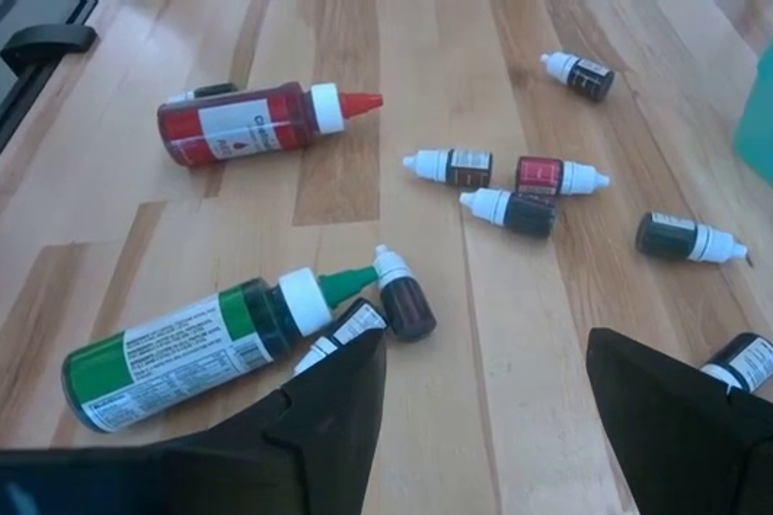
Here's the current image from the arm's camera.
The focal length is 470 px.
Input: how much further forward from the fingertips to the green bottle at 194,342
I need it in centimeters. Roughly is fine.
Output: 6
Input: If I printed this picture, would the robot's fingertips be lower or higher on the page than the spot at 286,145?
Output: lower
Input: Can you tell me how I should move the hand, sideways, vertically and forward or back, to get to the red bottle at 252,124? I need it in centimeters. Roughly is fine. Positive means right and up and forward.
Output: [-12, 4, 17]
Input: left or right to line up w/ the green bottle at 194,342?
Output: left
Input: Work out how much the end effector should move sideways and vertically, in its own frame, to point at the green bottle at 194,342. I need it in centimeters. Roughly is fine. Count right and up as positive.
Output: [-10, -3]
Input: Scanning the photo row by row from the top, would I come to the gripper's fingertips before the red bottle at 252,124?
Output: no
